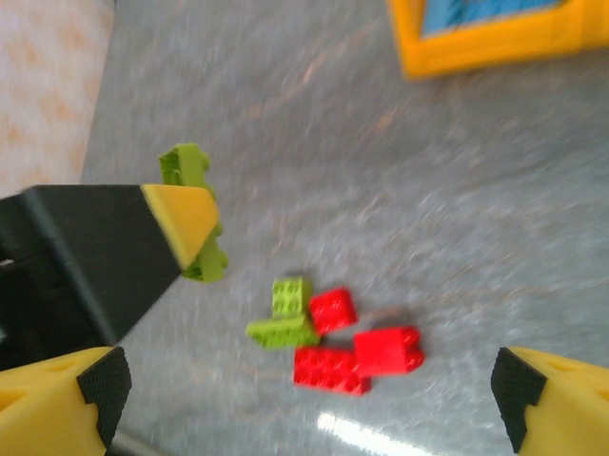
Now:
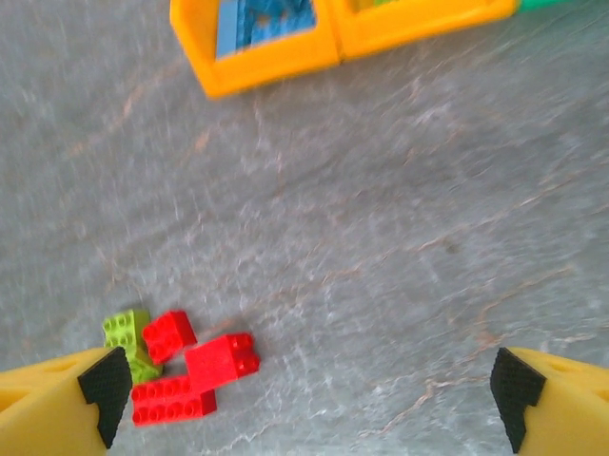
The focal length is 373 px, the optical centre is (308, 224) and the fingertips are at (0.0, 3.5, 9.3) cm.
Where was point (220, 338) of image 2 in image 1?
[391, 328]
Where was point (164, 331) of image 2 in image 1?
[331, 305]
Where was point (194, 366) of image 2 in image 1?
[363, 349]
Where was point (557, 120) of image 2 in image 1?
out of view
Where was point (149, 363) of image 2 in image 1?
[311, 331]
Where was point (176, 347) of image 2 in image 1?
[339, 322]
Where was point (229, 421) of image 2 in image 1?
[383, 405]
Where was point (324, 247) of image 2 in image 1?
[518, 258]
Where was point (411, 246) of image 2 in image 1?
out of view
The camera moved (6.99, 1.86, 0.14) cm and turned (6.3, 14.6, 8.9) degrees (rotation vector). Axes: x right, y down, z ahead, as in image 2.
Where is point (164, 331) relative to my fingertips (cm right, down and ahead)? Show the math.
In image 1: (331, 305)
Lens distortion: small
Corrected for the turn = (331, 305) rotated by (-6.3, -14.6, -8.9) degrees = (251, 353)
Shift in x = 251 - 164 = 87 px
Pixels from centre = 251 - 308 = -57 px
Depth = (focal length · move right - pixels from centre · move ahead) / shift = (373 · 6.99 - (-57) · 0.14) / 87 = (2607.27 - (-7.98)) / 87 = 2615.25 / 87 = 30.1 cm
Right of the camera = (x - centre x) · depth / focal length = (164 - 308) · 30.1 / 373 = -11.6 cm
Down from the camera = (y - centre y) · depth / focal length = (331 - 224) · 30.1 / 373 = 8.6 cm
From the fingertips = (right, down, depth) - fingertips = (-11.6, 8.6, 30.1) - (0.0, 3.5, 9.3) = (-11.6, 5.1, 20.8) cm
Between the fingers? no
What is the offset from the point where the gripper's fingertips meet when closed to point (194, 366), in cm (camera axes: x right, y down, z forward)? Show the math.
In image 1: (363, 349)
Lens distortion: small
Corrected for the turn = (363, 349) rotated by (-6.3, -14.6, -8.9) degrees = (291, 392)
Shift in x = 291 - 194 = 97 px
Pixels from centre = 291 - 308 = -17 px
Depth = (focal length · move right - pixels from centre · move ahead) / shift = (373 · 6.99 - (-17) · 0.14) / 97 = (2607.27 - (-2.38)) / 97 = 2609.65 / 97 = 26.9 cm
Right of the camera = (x - centre x) · depth / focal length = (194 - 308) · 26.9 / 373 = -8.2 cm
Down from the camera = (y - centre y) · depth / focal length = (366 - 224) · 26.9 / 373 = 10.2 cm
From the fingertips = (right, down, depth) - fingertips = (-8.2, 10.2, 26.9) - (0.0, 3.5, 9.3) = (-8.2, 6.7, 17.6) cm
Between the fingers? no
